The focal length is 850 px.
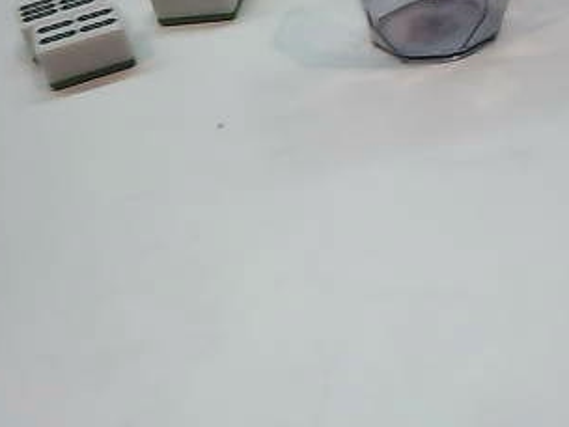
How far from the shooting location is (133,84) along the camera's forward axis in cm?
41.7

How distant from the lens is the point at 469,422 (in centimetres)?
23.1

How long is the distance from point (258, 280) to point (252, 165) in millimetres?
68

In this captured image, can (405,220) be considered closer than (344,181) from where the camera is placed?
Yes

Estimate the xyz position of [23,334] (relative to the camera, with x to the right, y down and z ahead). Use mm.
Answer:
(-88, 41, 297)

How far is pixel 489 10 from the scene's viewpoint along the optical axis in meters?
0.368

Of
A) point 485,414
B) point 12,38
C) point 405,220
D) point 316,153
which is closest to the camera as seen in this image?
point 485,414

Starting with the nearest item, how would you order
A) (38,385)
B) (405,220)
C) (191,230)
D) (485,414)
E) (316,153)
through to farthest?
(485,414)
(38,385)
(405,220)
(191,230)
(316,153)

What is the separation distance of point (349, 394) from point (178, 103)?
0.630 feet

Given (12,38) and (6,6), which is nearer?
(12,38)

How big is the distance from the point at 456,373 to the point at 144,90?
0.228m

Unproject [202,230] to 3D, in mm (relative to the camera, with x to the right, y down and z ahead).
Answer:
(-31, 6, 320)

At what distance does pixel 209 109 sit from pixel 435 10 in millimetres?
110

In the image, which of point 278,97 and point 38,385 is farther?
point 278,97

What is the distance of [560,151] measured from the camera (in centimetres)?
31.1

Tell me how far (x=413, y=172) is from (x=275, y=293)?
0.247ft

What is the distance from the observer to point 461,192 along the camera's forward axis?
30.5 centimetres

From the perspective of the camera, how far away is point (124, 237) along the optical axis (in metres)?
0.326

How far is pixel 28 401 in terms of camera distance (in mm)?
273

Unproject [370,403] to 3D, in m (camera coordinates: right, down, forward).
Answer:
(0.025, 0.054, 0.243)

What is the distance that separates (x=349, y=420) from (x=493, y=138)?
5.40 inches

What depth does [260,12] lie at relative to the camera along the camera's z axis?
452 millimetres

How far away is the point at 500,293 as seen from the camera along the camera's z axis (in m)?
0.264
